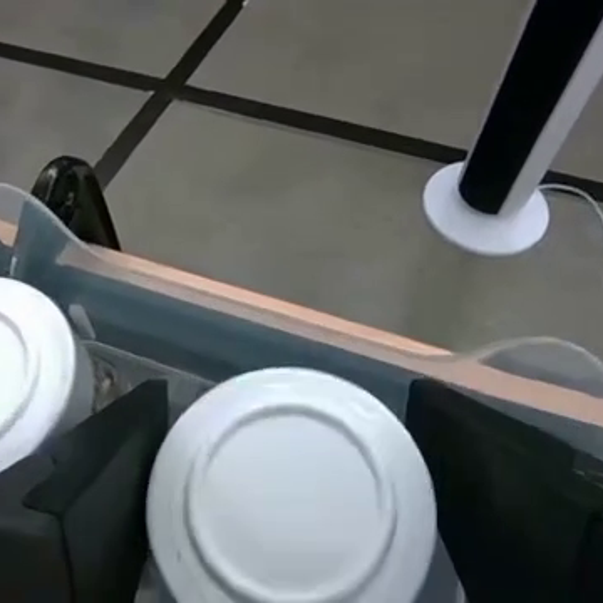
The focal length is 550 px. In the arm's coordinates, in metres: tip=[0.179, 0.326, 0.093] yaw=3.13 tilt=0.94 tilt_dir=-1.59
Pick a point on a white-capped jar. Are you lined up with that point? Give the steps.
White-capped jar: pixel (293, 510)
Where the gripper would land, going straight down: (291, 401)
Error right in the image ≈ -0.002 m
Error up in the image ≈ -0.024 m
Image right, in the arm's axes = (cos(yaw), sin(yaw)) = (cos(3.13), sin(3.13)) = (-1.000, 0.012)
Image up, in the arm's axes = (-sin(yaw), cos(yaw)) = (-0.012, -1.000)
Move = error right × image right + error up × image up = -0.002 × (-1.000, 0.012) + (-0.024) × (-0.012, -1.000) = (0.002, 0.024) m
New position = tip + move = (0.179, 0.326) + (0.002, 0.024) = (0.181, 0.350) m
Distance to move = √(0.002² + 0.024²) = 0.024 m
Lined up (within 0.02 m)? 0.024 ≥ 0.02, so no
